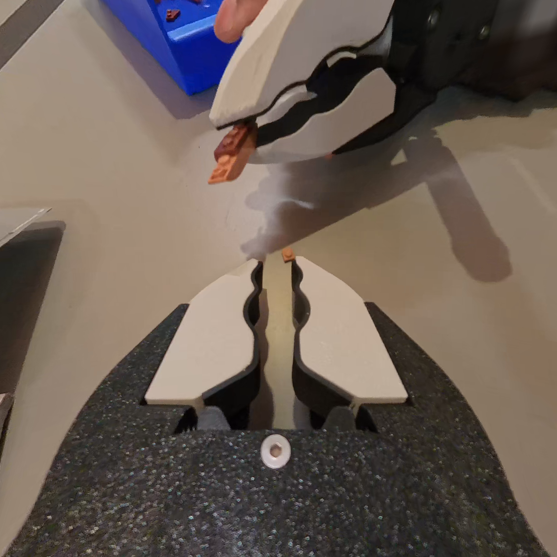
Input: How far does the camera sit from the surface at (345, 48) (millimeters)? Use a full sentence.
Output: Along the camera's viewing axis, the surface at (345, 48) is 105 mm out.
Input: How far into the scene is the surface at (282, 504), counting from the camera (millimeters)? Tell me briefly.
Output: The surface at (282, 504) sits 43 mm from the camera.
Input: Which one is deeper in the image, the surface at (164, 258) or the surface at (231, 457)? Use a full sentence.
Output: Comparing the surface at (164, 258) and the surface at (231, 457), the more distant object is the surface at (164, 258).
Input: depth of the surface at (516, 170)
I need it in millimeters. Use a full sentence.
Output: From where the picture was taken, the surface at (516, 170) is about 202 mm away.
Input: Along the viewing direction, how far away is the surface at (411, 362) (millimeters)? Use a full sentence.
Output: From where the picture was taken, the surface at (411, 362) is about 72 mm away.
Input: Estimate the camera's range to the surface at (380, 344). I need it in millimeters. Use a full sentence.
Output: Seen from the camera, the surface at (380, 344) lies at a depth of 77 mm.
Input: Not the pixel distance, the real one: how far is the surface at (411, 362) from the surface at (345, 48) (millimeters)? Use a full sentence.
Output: Between the surface at (411, 362) and the surface at (345, 48), the distance is 124 mm.
